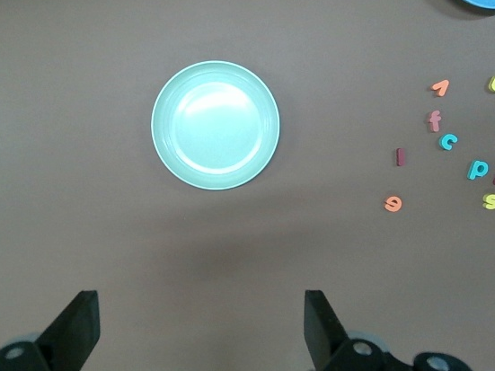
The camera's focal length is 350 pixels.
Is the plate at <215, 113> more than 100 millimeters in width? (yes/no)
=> yes
